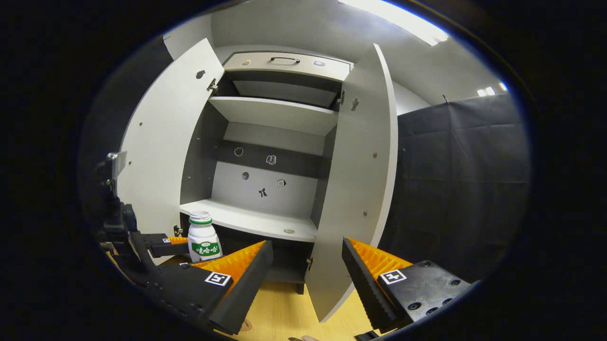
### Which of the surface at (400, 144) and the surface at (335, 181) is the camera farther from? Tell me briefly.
Looks like the surface at (400, 144).

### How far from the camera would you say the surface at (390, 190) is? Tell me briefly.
Roughly 17.4 centimeters from the viewpoint.

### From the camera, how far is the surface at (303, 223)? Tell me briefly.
Estimated at 54.4 centimeters.

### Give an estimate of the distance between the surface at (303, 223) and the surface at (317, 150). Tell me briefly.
Just about 34.7 centimeters.

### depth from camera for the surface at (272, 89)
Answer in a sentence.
That's 56.9 centimeters.

